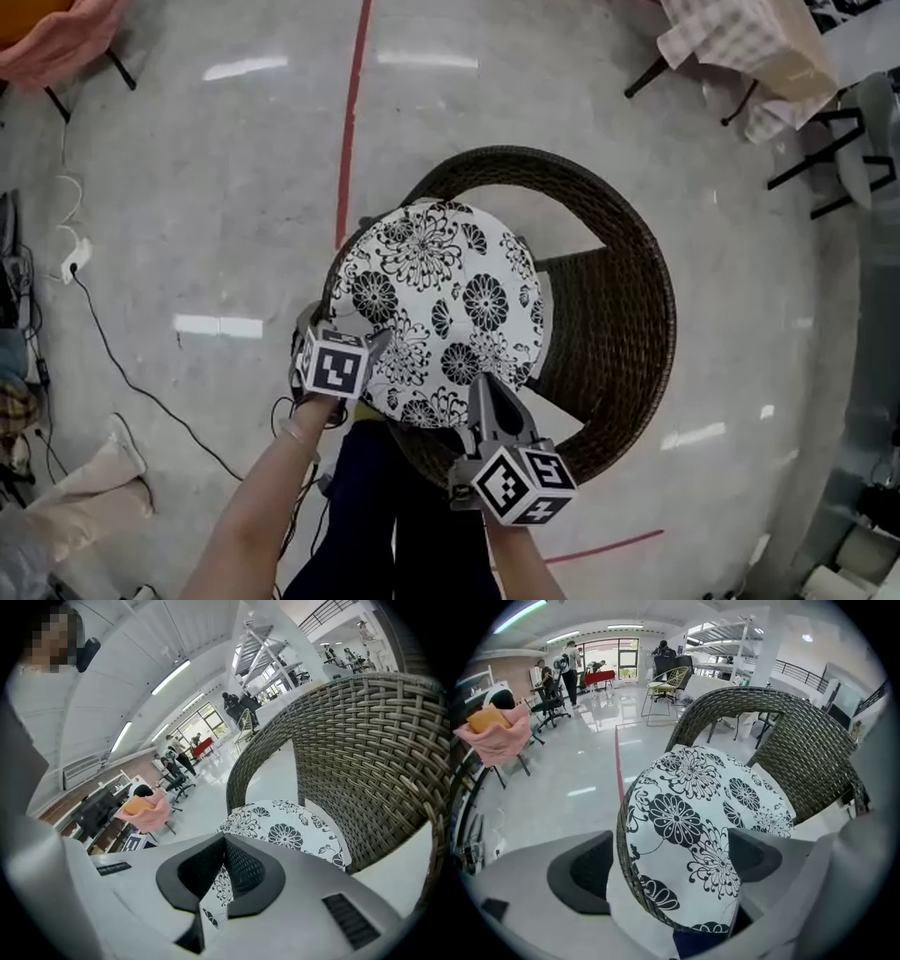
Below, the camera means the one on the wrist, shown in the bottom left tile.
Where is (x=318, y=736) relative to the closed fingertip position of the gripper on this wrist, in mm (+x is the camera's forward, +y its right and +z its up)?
(43, 178, 134)

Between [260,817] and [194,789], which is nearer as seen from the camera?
[260,817]

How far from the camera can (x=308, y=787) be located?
0.737ft

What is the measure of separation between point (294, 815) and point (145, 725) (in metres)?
4.957

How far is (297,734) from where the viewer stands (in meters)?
0.197

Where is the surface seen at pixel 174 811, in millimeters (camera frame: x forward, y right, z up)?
(2170, -1129, -691)

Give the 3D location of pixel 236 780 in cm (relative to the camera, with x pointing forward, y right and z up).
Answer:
(38.6, 3.7, -0.3)

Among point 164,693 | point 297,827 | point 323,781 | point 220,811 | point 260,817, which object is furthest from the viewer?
point 164,693

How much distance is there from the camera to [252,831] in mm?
308

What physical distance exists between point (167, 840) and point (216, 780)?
1.329 meters

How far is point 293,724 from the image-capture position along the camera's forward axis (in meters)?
0.193

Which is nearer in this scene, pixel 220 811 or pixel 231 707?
pixel 220 811

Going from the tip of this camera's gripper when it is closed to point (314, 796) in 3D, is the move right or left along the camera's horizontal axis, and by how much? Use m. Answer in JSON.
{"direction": "right", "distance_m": 0.222}

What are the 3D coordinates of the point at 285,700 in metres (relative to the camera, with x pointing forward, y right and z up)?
(0.648, 0.463, 0.624)

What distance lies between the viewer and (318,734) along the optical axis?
5.90 inches

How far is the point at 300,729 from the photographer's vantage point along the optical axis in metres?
0.183

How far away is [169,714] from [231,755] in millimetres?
3406

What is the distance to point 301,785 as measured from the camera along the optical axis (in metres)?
0.244

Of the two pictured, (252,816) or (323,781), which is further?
(252,816)

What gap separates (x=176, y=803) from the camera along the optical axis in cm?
249.4

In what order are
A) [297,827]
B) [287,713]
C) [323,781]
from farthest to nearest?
[297,827] → [287,713] → [323,781]

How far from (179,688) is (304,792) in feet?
14.783

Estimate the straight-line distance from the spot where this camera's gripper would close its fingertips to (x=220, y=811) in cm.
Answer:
115.0

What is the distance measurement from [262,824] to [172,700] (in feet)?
15.666

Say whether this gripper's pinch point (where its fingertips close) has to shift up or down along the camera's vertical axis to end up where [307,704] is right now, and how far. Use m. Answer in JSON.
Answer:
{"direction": "up", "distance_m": 0.194}

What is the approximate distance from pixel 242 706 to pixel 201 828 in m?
2.366

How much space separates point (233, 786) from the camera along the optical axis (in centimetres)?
39.2
